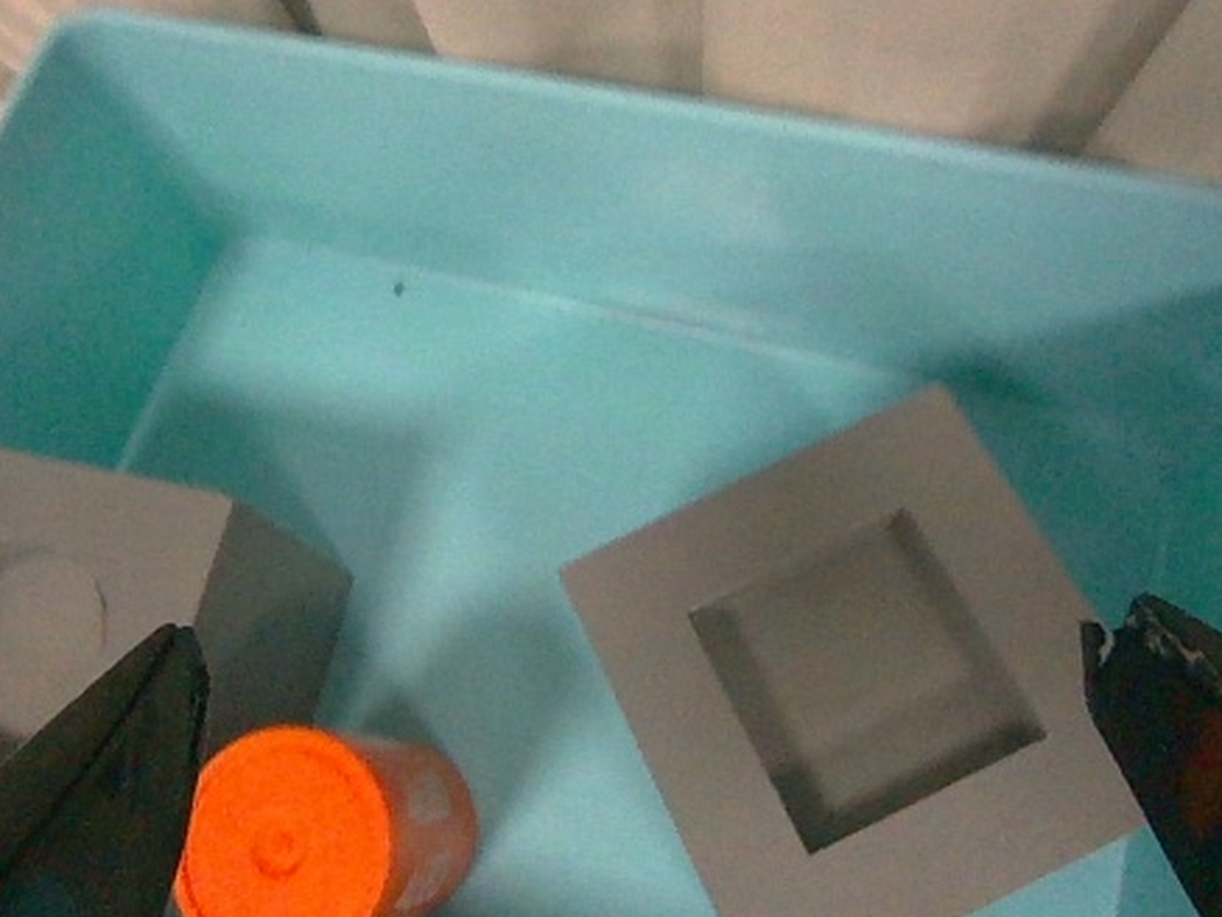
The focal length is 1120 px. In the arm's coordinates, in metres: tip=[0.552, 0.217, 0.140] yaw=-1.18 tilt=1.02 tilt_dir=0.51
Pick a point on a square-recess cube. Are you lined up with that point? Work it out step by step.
Square-recess cube: pixel (865, 677)
Where the gripper would land if lowered vertically: (675, 811)
Error right in the picture ≈ 0.039 m
Error up in the picture ≈ 0.025 m
Picture right, in the arm's axes = (cos(yaw), sin(yaw)) = (cos(-1.18), sin(-1.18)) = (0.381, -0.925)
Picture up, in the arm's axes = (-sin(yaw), cos(yaw)) = (0.925, 0.381)
Move = error right × picture right + error up × picture up = 0.039 × (0.381, -0.925) + 0.025 × (0.925, 0.381) = (0.038, -0.027) m
Target = tip + move = (0.552, 0.217) + (0.038, -0.027) = (0.590, 0.190) m
Length of the move = √(0.038² + (-0.027)²) = 0.047 m
Lined up (within 0.02 m)? 0.047 ≥ 0.02, so no
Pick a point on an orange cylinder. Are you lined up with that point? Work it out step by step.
Orange cylinder: pixel (295, 848)
Where the gripper would land if lowered vertically: (675, 811)
Error right in the picture ≈ -0.074 m
Error up in the picture ≈ -0.006 m
Picture right, in the arm's axes = (cos(yaw), sin(yaw)) = (cos(-1.18), sin(-1.18)) = (0.381, -0.925)
Picture up, in the arm's axes = (-sin(yaw), cos(yaw)) = (0.925, 0.381)
Move = error right × picture right + error up × picture up = -0.074 × (0.381, -0.925) + (-0.006) × (0.925, 0.381) = (-0.034, 0.066) m
Target = tip + move = (0.552, 0.217) + (-0.034, 0.066) = (0.518, 0.283) m
Length of the move = √((-0.034)² + 0.066²) = 0.074 m
Lined up (within 0.02 m)? 0.074 ≥ 0.02, so no
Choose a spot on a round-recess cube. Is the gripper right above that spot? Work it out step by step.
Round-recess cube: pixel (12, 650)
Where the gripper would land if lowered vertically: (675, 811)
Error right in the picture ≈ -0.155 m
Error up in the picture ≈ 0.039 m
Picture right, in the arm's axes = (cos(yaw), sin(yaw)) = (cos(-1.18), sin(-1.18)) = (0.381, -0.925)
Picture up, in the arm's axes = (-sin(yaw), cos(yaw)) = (0.925, 0.381)
Move = error right × picture right + error up × picture up = -0.155 × (0.381, -0.925) + 0.039 × (0.925, 0.381) = (-0.023, 0.158) m
Target = tip + move = (0.552, 0.217) + (-0.023, 0.158) = (0.529, 0.375) m
Length of the move = √((-0.023)² + 0.158²) = 0.160 m
Lined up (within 0.02 m)? 0.160 ≥ 0.02, so no
